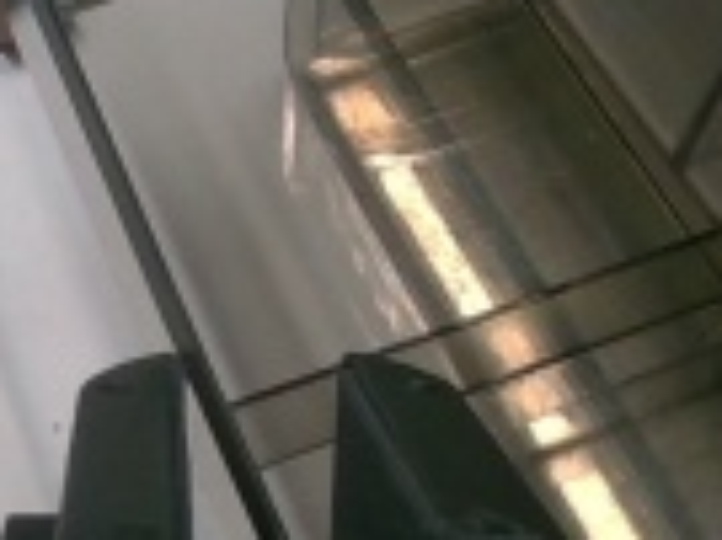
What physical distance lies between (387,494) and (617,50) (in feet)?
0.129

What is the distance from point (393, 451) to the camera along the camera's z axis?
0.084 meters

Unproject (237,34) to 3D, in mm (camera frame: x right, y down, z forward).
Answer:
(-22, -40, 201)

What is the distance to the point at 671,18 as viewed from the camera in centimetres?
10.4

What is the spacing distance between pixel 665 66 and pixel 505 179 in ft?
0.257

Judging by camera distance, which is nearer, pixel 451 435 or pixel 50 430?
pixel 451 435

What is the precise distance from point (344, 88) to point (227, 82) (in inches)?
0.82

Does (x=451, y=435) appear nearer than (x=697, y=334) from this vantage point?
Yes

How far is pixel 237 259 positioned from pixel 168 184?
1.8 cm

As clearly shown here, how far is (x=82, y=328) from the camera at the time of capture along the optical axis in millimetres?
178

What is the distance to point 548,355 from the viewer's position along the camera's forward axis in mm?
174

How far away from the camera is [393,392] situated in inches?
3.58

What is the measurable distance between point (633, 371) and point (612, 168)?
3.1 centimetres

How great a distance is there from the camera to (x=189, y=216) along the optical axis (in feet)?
0.615

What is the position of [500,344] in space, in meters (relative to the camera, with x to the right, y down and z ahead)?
(0.019, 0.011, 0.174)

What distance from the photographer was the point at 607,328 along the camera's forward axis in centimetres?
17.5

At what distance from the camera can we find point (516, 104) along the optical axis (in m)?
0.188

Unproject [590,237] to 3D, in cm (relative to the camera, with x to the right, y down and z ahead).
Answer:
(3.3, -0.4, 18.0)

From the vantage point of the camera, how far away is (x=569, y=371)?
173mm

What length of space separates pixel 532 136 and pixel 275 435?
0.199 ft
